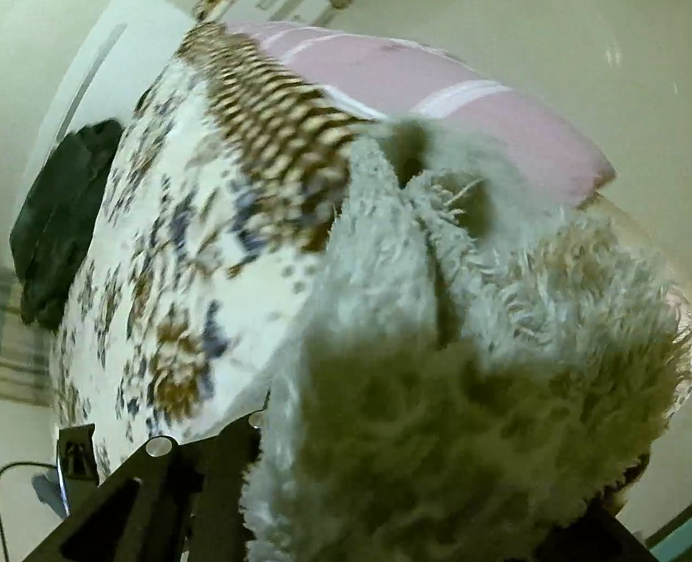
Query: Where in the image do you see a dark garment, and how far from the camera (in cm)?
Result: <64, 220>, 92.4 centimeters
